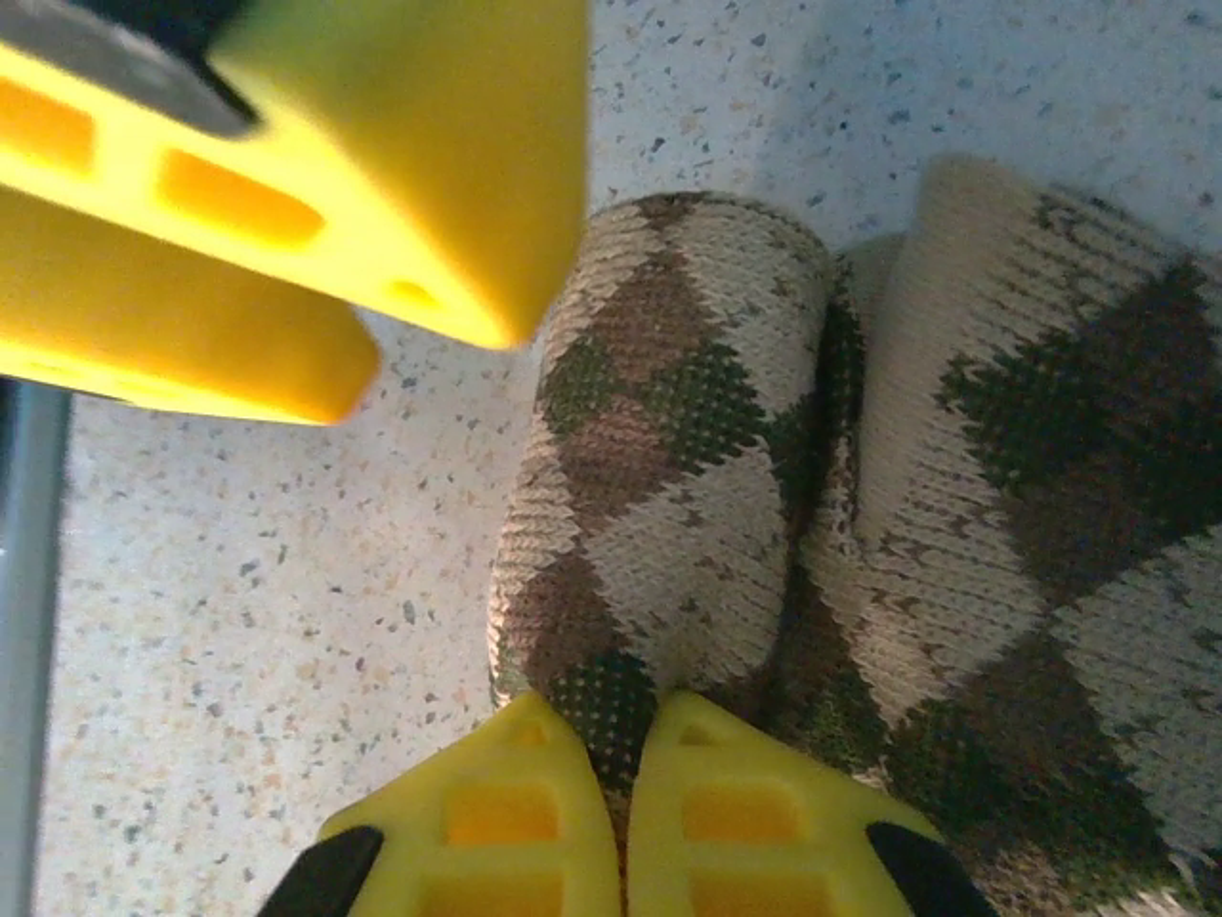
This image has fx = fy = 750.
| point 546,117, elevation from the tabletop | 71 millimetres. |
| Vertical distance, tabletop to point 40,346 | 65 millimetres. |
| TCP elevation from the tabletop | 18 millimetres. |
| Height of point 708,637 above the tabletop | 25 millimetres. |
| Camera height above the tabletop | 108 millimetres. |
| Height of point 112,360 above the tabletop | 58 millimetres. |
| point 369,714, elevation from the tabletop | 0 millimetres. |
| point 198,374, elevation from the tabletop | 49 millimetres. |
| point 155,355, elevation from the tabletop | 54 millimetres. |
